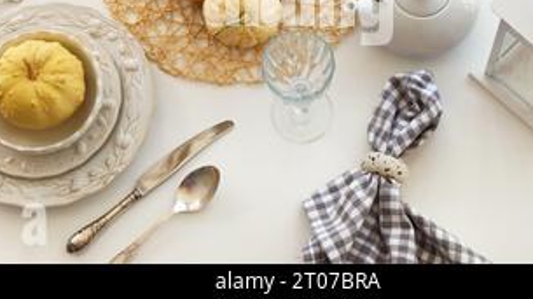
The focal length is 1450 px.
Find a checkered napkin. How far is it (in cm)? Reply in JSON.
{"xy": [376, 198], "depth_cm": 166.1}
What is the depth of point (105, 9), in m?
1.80
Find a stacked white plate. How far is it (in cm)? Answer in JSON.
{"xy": [63, 146], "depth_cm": 167.4}
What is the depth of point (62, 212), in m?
1.69
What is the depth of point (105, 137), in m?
1.70
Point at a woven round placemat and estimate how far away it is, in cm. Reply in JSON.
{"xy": [186, 18], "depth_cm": 178.9}
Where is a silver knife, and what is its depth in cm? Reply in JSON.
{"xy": [149, 182], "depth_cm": 169.4}
